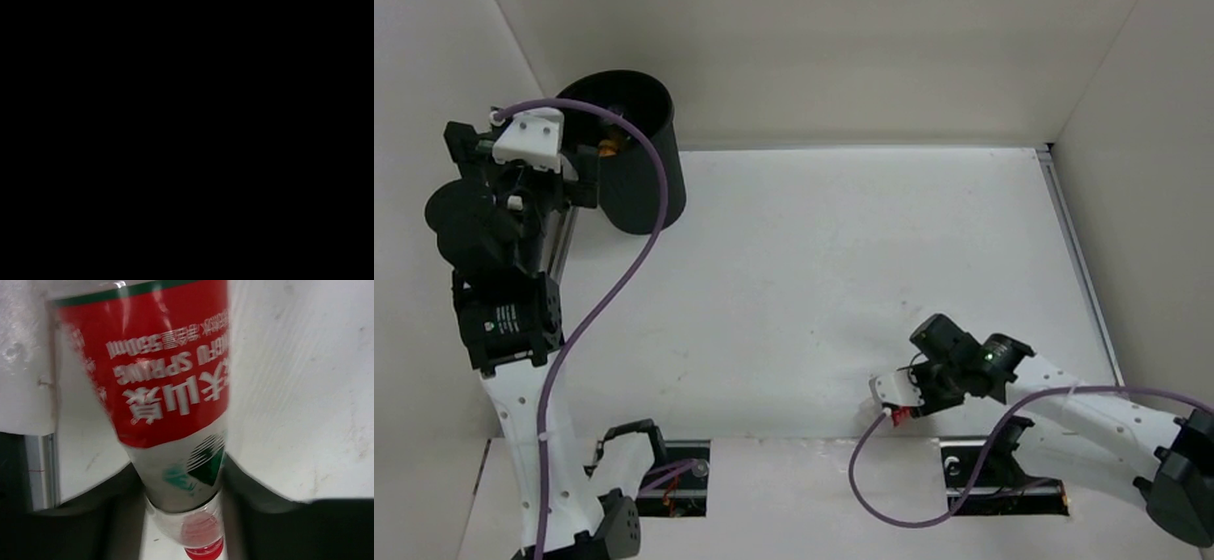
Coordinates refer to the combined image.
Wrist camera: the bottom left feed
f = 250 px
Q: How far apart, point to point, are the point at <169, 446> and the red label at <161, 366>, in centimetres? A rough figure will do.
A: 3cm or so.
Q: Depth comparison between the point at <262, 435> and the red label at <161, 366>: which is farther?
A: The point at <262, 435> is more distant.
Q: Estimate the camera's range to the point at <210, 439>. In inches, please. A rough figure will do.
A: 4in.
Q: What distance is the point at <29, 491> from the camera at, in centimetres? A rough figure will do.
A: Approximately 18cm.
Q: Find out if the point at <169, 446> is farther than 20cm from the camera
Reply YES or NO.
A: NO
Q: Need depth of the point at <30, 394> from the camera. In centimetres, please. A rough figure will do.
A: 14cm or so.
